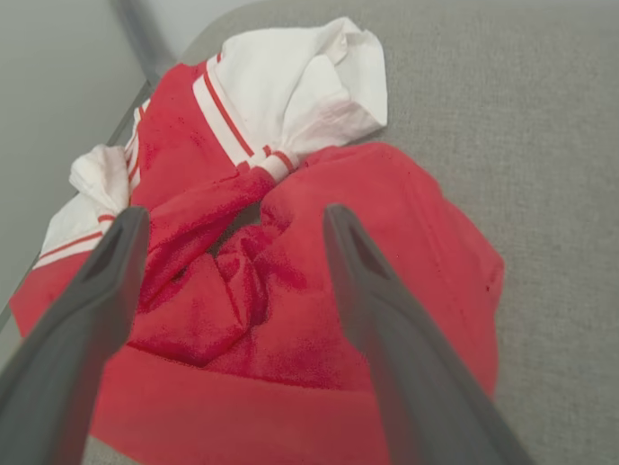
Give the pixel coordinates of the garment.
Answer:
(300, 326)

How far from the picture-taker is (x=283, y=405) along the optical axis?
0.14 metres

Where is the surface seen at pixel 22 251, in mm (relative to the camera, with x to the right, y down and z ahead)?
(-362, 26, 514)

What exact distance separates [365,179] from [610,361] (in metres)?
0.12

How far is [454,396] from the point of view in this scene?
6.6 cm

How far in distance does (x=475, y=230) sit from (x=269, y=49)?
164 mm

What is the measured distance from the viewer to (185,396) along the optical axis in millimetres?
137

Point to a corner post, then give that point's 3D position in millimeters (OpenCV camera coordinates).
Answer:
[128,13], at (-266, -323, 589)

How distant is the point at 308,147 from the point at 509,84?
13.9cm

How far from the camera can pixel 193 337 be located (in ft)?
0.48

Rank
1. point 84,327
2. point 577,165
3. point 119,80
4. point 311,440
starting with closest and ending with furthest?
point 84,327
point 311,440
point 577,165
point 119,80

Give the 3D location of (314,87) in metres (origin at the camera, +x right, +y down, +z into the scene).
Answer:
(0.003, -0.083, 0.248)

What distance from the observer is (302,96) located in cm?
24.6

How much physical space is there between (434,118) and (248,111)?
109 millimetres

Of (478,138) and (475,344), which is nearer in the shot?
(475,344)

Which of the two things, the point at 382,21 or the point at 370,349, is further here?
the point at 382,21

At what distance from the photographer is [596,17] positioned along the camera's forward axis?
311 millimetres

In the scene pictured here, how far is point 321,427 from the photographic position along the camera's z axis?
0.14 m

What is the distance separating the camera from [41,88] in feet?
1.56
